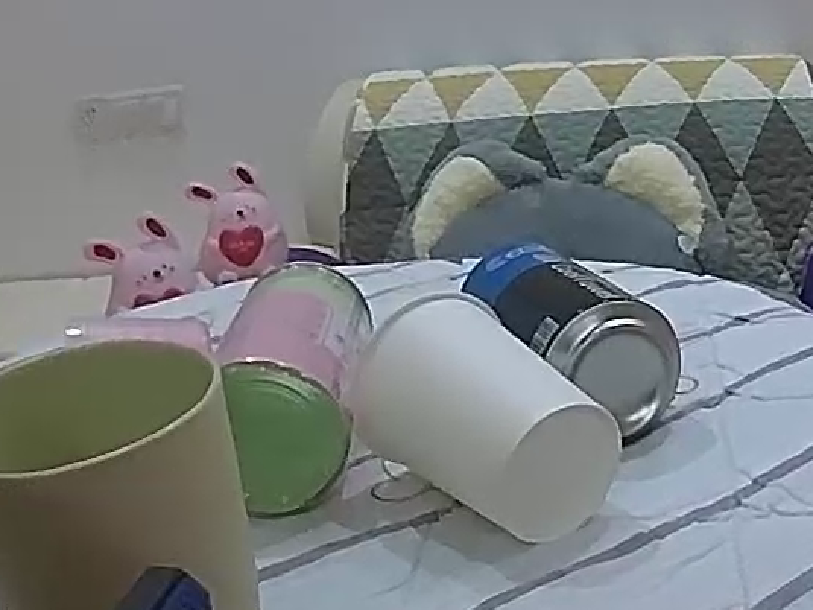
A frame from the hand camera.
Input: If the pale green cup at 85,469 is ranked as less distant from the camera than the white cup at 458,399, is that ranking wrong or correct?
Output: correct
Input: If the white cup at 458,399 and the pale green cup at 85,469 were towed in a line straight toward the camera, would the pale green cup at 85,469 be in front?
Output: yes
Input: If the arm must stay on the far side of the pale green cup at 85,469 from the white cup at 458,399, which side of the pale green cup at 85,469 should it be on, right or left?
Output: left
